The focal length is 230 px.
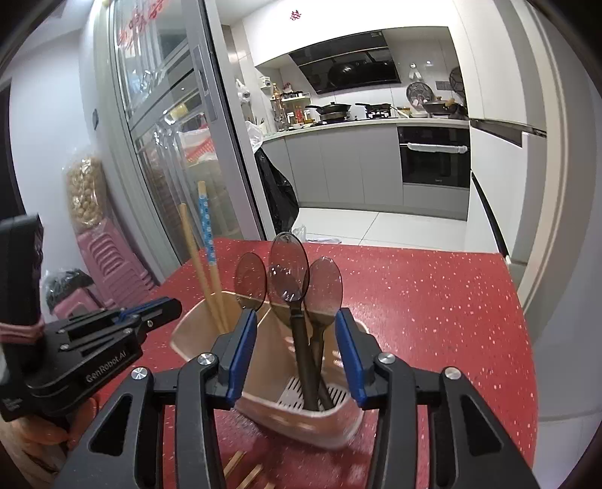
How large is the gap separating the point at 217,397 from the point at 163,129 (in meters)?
0.841

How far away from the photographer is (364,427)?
18.1cm

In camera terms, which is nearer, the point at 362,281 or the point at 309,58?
the point at 362,281

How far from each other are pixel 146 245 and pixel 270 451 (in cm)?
116.6

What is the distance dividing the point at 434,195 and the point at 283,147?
1.404m

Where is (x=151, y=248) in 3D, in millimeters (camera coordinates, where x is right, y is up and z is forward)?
(-736, 45, 1031)

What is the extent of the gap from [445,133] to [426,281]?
149.3 cm

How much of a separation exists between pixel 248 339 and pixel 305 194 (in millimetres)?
2200

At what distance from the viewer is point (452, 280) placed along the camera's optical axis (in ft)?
1.051

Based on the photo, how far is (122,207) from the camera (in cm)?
103.4

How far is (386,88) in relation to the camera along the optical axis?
5.180 feet

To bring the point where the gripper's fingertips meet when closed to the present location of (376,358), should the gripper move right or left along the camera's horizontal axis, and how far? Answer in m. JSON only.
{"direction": "right", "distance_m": 0.029}

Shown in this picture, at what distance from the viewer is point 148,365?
30.0 cm

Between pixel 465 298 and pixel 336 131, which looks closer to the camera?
pixel 465 298

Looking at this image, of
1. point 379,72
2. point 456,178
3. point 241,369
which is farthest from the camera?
point 379,72

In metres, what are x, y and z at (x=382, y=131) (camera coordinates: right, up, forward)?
(0.648, 0.934, 1.446)

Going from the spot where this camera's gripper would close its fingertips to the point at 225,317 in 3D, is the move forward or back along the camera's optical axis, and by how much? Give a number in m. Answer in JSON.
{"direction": "forward", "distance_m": 0.075}

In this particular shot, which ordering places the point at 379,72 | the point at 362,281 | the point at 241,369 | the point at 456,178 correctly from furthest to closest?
the point at 379,72 → the point at 456,178 → the point at 362,281 → the point at 241,369

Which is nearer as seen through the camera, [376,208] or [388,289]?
[388,289]

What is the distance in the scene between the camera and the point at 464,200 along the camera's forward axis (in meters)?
1.355

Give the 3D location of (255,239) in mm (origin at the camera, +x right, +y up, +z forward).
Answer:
(-108, 47, 623)

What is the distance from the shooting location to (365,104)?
1526 mm

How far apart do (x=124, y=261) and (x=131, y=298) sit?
0.781ft

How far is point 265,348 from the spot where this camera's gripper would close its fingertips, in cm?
7.8

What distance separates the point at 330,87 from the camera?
5.984 ft

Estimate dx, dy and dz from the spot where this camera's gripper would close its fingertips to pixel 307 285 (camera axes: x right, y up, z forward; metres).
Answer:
(0.008, 0.017, 0.033)

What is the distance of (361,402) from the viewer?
66 mm
